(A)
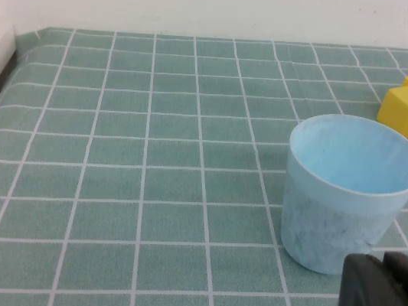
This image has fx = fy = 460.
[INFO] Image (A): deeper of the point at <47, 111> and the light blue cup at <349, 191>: The point at <47, 111>.
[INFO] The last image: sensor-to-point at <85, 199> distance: 0.343 m.
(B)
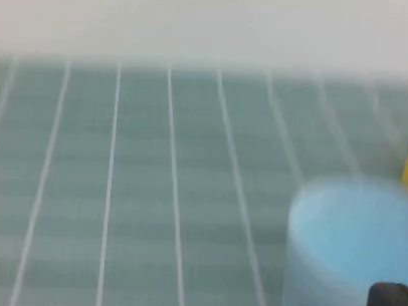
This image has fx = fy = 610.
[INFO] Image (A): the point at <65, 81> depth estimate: 0.475 m.
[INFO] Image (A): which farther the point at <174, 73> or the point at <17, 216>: The point at <174, 73>.
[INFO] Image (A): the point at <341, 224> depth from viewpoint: 0.271 m.
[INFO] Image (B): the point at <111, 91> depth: 0.558 m.
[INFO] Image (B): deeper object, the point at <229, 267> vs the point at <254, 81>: The point at <254, 81>.
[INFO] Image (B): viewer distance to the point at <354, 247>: 0.333 m.
